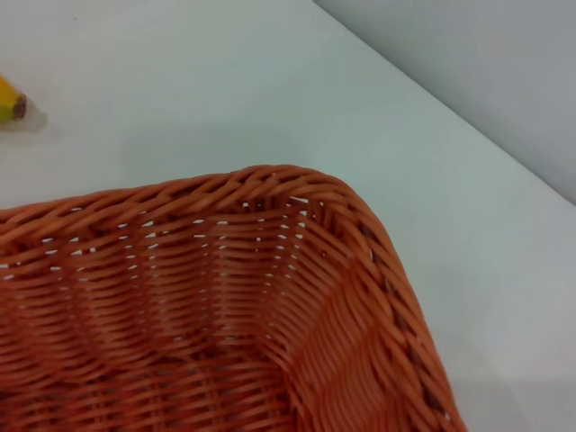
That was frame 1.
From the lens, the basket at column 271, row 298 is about 23.8 cm away.
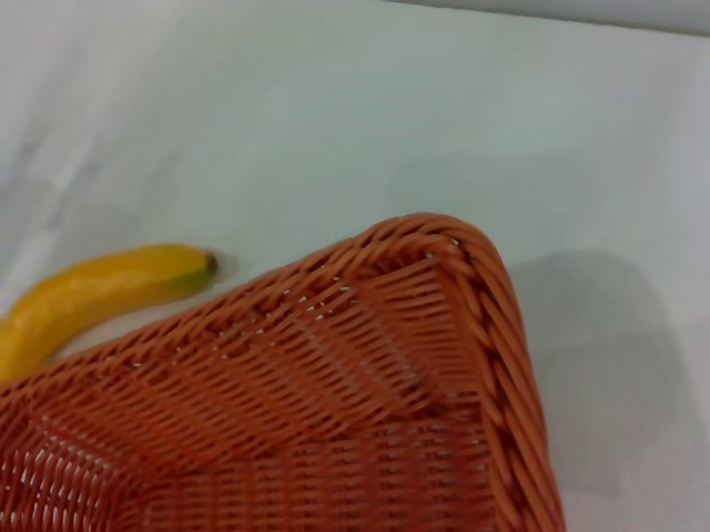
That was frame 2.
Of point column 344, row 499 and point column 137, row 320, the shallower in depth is point column 344, row 499.
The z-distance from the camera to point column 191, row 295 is 41.4 cm.
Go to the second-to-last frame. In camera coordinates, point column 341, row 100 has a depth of 36.8 cm.
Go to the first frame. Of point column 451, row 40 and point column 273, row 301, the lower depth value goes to point column 273, row 301.
